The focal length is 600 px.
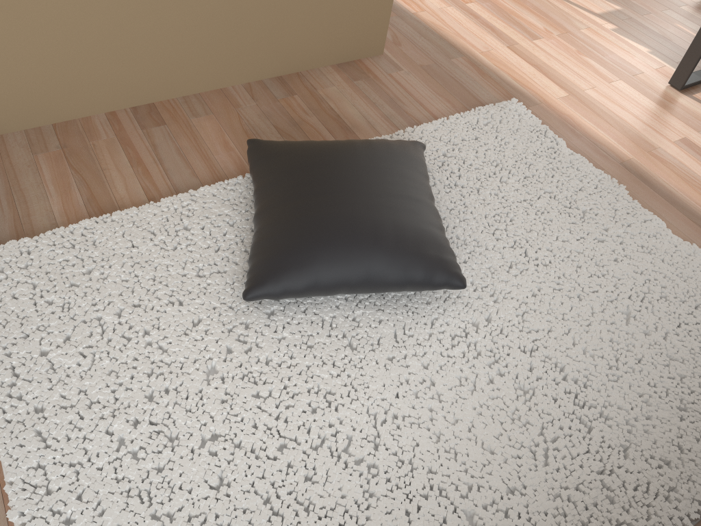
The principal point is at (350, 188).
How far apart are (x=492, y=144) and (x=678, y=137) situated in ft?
2.84

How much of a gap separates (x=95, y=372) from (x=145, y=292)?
238 mm

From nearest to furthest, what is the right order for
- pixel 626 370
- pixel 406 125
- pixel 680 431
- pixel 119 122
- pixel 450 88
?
pixel 680 431 → pixel 626 370 → pixel 119 122 → pixel 406 125 → pixel 450 88

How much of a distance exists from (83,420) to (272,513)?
17.7 inches

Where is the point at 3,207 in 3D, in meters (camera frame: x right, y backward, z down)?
(-1.00, -1.73, 0.05)

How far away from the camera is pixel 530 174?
6.91ft

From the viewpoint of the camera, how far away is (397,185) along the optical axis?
5.59 ft

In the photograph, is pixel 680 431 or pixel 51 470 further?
pixel 680 431

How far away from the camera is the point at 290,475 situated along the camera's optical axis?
1265mm

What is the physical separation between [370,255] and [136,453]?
69cm

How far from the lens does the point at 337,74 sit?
2.47 metres

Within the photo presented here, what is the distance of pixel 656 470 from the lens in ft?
4.53

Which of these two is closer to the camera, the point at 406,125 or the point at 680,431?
the point at 680,431

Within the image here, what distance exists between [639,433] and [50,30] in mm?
1955

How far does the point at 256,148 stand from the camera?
6.09 ft

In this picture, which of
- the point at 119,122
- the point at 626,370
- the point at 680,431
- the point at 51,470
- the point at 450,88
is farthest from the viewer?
the point at 450,88

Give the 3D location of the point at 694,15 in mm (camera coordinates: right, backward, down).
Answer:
(1945, -3407, -978)

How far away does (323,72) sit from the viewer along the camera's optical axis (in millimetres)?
2470

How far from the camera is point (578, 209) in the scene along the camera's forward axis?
6.61 ft

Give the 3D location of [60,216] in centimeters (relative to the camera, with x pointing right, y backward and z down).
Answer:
(-83, -173, 8)

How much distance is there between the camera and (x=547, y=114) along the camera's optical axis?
2.46m

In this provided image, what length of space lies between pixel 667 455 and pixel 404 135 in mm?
1243
